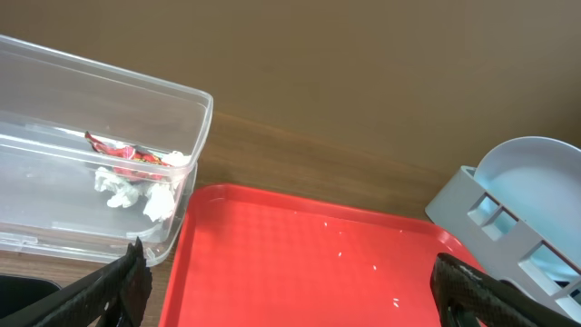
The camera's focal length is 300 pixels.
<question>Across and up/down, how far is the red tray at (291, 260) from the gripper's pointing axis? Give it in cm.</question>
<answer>right 0.1 / down 16.7</answer>
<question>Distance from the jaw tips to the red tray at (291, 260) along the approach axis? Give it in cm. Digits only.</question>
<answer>17.6</answer>
